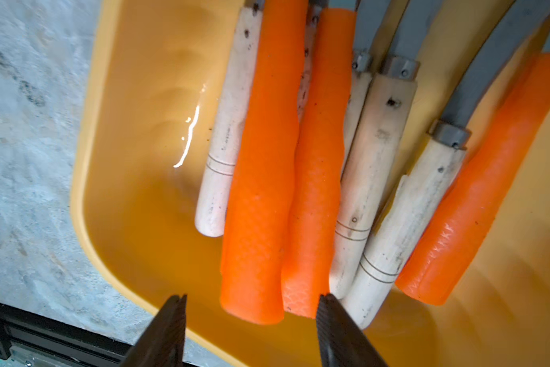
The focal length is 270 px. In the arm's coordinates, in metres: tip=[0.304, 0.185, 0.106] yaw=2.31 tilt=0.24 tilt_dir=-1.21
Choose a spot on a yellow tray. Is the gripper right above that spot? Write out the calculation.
Yellow tray: at (524, 336)
Spot straight below the gripper: (263, 245)
Offset right in the image ~ 0.138 m
Offset up in the image ~ -0.054 m
Image right, in the arm's axes = (cos(yaw), sin(yaw)) = (cos(2.31), sin(2.31)) = (-0.674, 0.739)
Image up, in the arm's axes = (-sin(yaw), cos(yaw)) = (-0.739, -0.674)
Move = offset right * image right + offset up * image up = 0.138 * (-0.674, 0.739) + (-0.054) * (-0.739, -0.674) = (-0.053, 0.138) m
Target = tip + move = (0.304, 0.185) + (-0.053, 0.138) = (0.251, 0.323) m
Distance to move = sqrt((-0.053)**2 + 0.138**2) = 0.148 m
Lined up (within 0.02 m)? 0.148 >= 0.02, so no
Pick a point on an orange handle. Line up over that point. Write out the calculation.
Orange handle: at (466, 213)
Spot straight below the gripper: (263, 245)
Offset right in the image ~ 0.105 m
Offset up in the image ~ 0.000 m
Image right, in the arm's axes = (cos(yaw), sin(yaw)) = (cos(2.31), sin(2.31)) = (-0.674, 0.739)
Image up, in the arm's axes = (-sin(yaw), cos(yaw)) = (-0.739, -0.674)
Move = offset right * image right + offset up * image up = 0.105 * (-0.674, 0.739) + 0.000 * (-0.739, -0.674) = (-0.071, 0.078) m
Target = tip + move = (0.304, 0.185) + (-0.071, 0.078) = (0.233, 0.263) m
Distance to move = sqrt((-0.071)**2 + 0.078**2) = 0.105 m
Lined up to begin with (within 0.02 m)? 0.105 >= 0.02, so no
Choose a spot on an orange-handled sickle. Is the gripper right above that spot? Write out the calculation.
Orange-handled sickle: at (309, 251)
Spot straight below the gripper: (263, 245)
Offset right in the image ~ 0.022 m
Offset up in the image ~ -0.012 m
Image right, in the arm's axes = (cos(yaw), sin(yaw)) = (cos(2.31), sin(2.31)) = (-0.674, 0.739)
Image up, in the arm's axes = (-sin(yaw), cos(yaw)) = (-0.739, -0.674)
Move = offset right * image right + offset up * image up = 0.022 * (-0.674, 0.739) + (-0.012) * (-0.739, -0.674) = (-0.006, 0.024) m
Target = tip + move = (0.304, 0.185) + (-0.006, 0.024) = (0.298, 0.209) m
Distance to move = sqrt((-0.006)**2 + 0.024**2) = 0.025 m
Lined up (within 0.02 m)? 0.025 >= 0.02, so no
